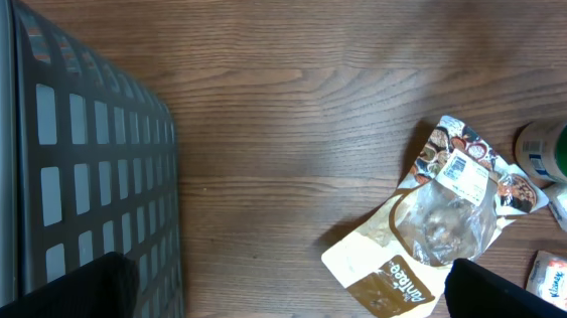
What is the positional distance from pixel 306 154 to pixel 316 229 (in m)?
0.088

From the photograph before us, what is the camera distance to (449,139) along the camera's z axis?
31.6cm

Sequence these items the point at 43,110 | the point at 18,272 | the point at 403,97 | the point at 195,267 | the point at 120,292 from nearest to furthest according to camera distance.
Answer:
the point at 120,292
the point at 18,272
the point at 43,110
the point at 403,97
the point at 195,267

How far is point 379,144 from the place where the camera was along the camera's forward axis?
36.9 centimetres

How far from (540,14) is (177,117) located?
42.2 centimetres

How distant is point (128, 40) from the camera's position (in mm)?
381

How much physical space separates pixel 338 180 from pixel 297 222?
6.8cm

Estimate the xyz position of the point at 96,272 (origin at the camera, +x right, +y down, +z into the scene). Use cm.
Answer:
(-4.6, 2.8, 8.0)

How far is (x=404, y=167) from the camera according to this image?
1.209 feet

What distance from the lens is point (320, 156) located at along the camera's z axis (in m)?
0.374

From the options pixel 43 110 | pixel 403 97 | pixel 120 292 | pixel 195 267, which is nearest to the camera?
pixel 120 292

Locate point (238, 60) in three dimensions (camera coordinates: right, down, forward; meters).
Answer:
(-0.052, -0.112, 0.374)

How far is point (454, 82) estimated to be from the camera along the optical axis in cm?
36.1

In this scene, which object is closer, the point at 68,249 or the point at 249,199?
the point at 68,249

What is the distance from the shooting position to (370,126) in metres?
0.369

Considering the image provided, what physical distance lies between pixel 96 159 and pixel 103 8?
0.289 meters

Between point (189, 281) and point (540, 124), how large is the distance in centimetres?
42.4

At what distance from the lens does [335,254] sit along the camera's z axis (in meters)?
0.332

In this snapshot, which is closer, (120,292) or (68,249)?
(120,292)

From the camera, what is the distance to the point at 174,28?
0.377 meters

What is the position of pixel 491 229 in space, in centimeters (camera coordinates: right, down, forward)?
(21.5, 7.3, 33.2)

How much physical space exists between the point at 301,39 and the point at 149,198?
23.5 cm

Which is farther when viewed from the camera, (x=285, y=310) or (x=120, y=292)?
(x=285, y=310)
